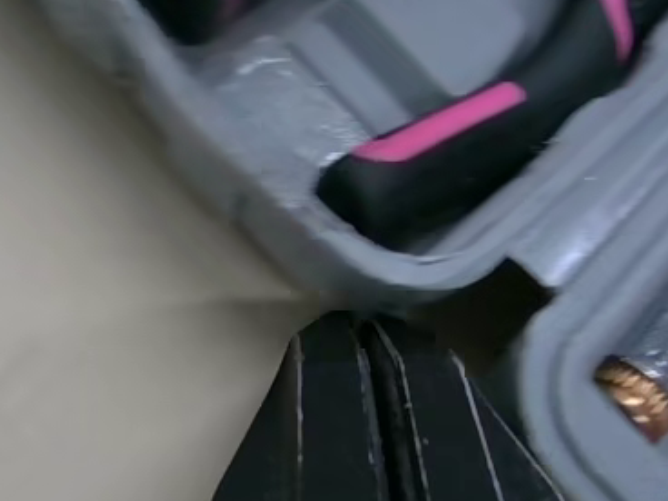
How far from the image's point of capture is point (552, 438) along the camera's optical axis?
0.078m

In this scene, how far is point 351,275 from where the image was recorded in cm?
8.3

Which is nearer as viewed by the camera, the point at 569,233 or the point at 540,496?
the point at 540,496

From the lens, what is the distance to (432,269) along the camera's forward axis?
8.3 centimetres

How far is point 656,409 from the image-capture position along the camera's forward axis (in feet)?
0.305

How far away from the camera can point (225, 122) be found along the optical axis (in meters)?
0.087

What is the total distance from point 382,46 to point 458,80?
0.013 metres

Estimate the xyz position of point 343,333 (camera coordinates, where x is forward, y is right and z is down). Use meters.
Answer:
(0.076, 0.001, 0.009)

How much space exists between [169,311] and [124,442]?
0.020 m

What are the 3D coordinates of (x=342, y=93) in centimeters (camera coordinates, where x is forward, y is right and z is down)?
(10.7, 0.1, -2.3)

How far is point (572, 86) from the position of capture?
0.106 m

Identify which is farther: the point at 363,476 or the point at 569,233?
the point at 569,233

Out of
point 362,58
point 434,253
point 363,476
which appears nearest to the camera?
point 363,476

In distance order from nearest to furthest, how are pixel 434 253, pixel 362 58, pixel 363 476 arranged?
pixel 363 476 → pixel 434 253 → pixel 362 58

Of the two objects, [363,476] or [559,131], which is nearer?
[363,476]

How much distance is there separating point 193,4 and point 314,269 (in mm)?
34

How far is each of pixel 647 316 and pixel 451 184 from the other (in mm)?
34

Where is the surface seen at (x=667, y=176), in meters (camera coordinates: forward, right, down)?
(0.104, 0.048, -0.010)

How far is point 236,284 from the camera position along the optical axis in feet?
0.343

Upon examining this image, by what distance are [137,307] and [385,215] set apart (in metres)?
0.040

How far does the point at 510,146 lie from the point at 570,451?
0.042 meters

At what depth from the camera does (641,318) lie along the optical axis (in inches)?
3.89

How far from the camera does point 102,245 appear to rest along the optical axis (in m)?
0.105
